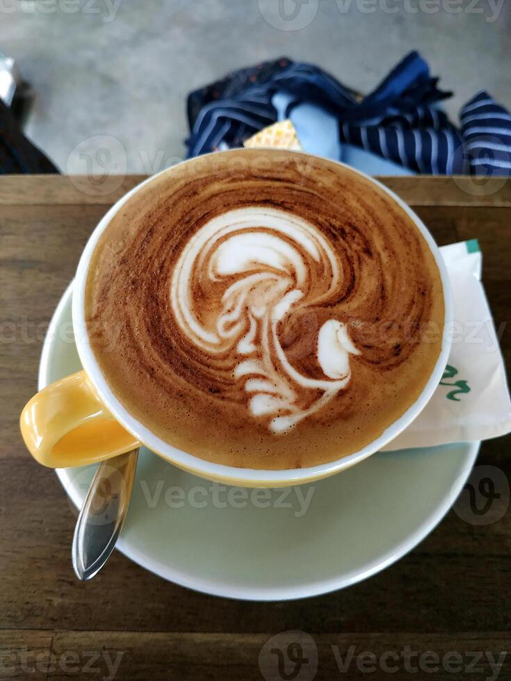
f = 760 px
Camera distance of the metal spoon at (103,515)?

25.6 cm

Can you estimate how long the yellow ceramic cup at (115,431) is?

13.5 cm

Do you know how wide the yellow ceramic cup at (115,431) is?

8.9 cm

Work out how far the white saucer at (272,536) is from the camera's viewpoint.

25.9 cm

